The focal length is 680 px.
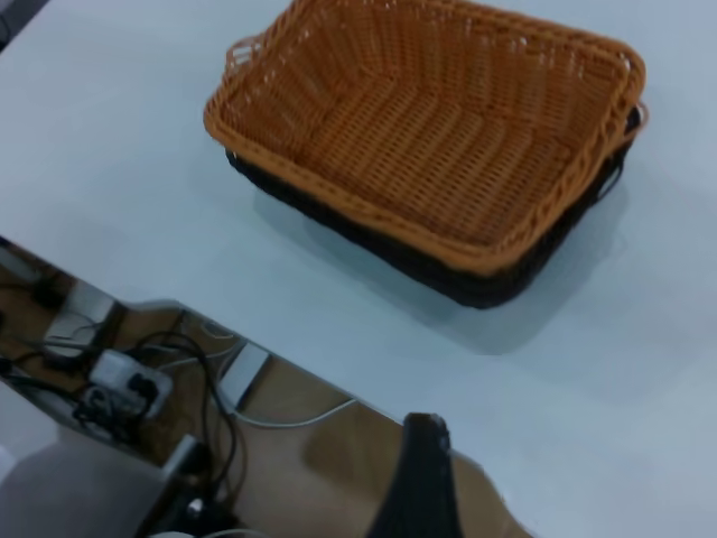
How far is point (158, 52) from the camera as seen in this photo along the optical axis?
0.82 metres

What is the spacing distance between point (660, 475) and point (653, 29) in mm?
419

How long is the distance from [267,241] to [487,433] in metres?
0.28

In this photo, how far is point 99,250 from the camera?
70.1 centimetres

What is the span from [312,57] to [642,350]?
0.38m

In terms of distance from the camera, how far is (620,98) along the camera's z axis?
0.46 meters

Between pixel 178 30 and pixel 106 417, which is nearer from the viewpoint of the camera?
pixel 178 30

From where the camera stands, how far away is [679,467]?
12.4cm

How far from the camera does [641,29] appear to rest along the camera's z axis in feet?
2.16

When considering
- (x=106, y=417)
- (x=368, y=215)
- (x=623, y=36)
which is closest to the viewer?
(x=368, y=215)

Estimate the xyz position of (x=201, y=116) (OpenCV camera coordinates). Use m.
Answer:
(-0.167, -0.175, 0.753)

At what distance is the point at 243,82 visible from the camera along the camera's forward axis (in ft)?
1.91

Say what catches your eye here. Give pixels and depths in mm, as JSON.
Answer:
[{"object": "brown basket", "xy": [437, 124], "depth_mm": 610}, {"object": "power strip", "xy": [124, 381], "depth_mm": 1567}]

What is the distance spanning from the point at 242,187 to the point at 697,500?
0.61 m

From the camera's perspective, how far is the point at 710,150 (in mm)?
583

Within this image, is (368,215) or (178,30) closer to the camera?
(368,215)

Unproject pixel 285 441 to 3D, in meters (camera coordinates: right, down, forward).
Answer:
(-0.148, 0.364, 1.498)

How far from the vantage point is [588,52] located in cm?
48.6
